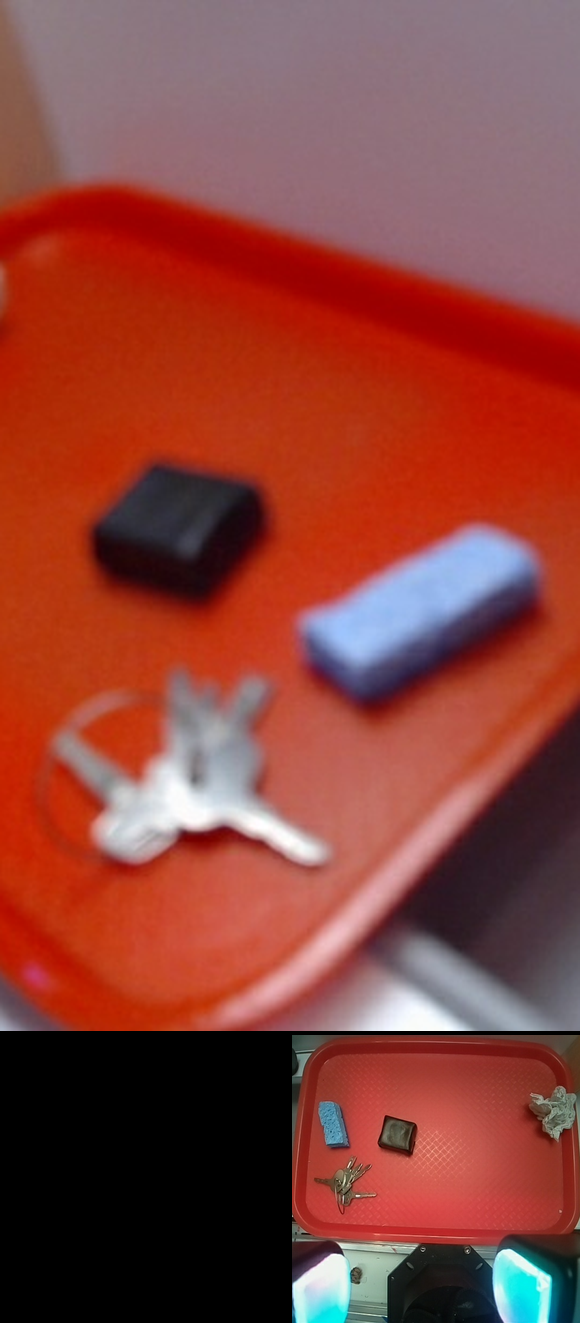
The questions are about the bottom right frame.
Could you tell me how far apart the whole red tray seen at <484, 1215> and point <429, 1274> really are?
a. 24.0 centimetres
b. 11.5 centimetres
Answer:
b.
Please verify whether the lens is less than 13 centimetres from point <558, 1086>.
a. Yes
b. No
Answer:
b.
Range to the silver keys seen at <345, 1185>?
a. 38.6 centimetres
b. 27.5 centimetres
c. 19.6 centimetres
Answer:
b.
How far does the whole red tray seen at <484, 1215> lie from the point of view of this shot?
a. 12.2 centimetres
b. 29.2 centimetres
c. 18.9 centimetres
Answer:
b.
camera to point <361, 1124> distance pls
a. 29.1 centimetres
b. 48.4 centimetres
c. 17.5 centimetres
Answer:
a.
In this image, which is closer: point <429, 1274> or point <544, 1148>?
a. point <544, 1148>
b. point <429, 1274>
Answer:
b.
From this vantage point, how far off is point <551, 1156>?
a. 50.1 centimetres
b. 18.9 centimetres
c. 30.7 centimetres
d. 11.6 centimetres
Answer:
c.
If I'm looking through this camera, how far away is point <420, 1145>?
a. 44.3 centimetres
b. 29.4 centimetres
c. 19.5 centimetres
Answer:
b.
